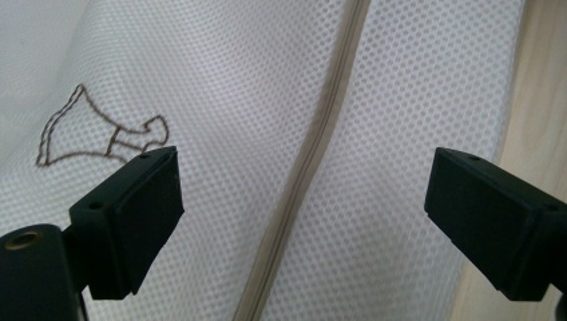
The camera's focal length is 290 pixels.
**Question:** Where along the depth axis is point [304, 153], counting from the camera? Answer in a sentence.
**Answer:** The z-distance from the camera to point [304, 153] is 16.3 cm.

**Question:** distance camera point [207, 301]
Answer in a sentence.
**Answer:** The depth of point [207, 301] is 14.6 cm.

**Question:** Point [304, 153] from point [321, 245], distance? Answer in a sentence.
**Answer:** The distance separating point [304, 153] and point [321, 245] is roughly 5.1 cm.

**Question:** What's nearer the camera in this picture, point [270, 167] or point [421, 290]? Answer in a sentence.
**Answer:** Of point [270, 167] and point [421, 290], the one in front from the camera's view is point [421, 290].

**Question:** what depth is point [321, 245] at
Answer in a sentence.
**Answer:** Seen from the camera, point [321, 245] lies at a depth of 14.6 cm.

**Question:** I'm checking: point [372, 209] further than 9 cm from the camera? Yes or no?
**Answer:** Yes

